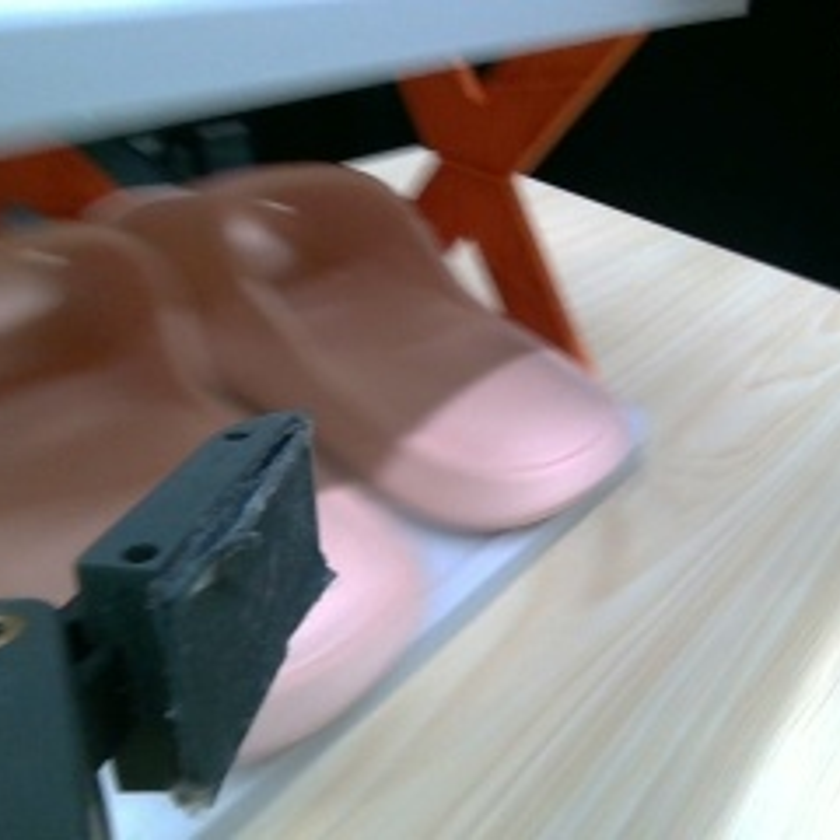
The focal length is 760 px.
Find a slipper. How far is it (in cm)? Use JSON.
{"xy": [463, 414], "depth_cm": 24.9}
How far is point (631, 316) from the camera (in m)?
0.401
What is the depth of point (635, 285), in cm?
43.1
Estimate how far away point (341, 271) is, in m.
0.298
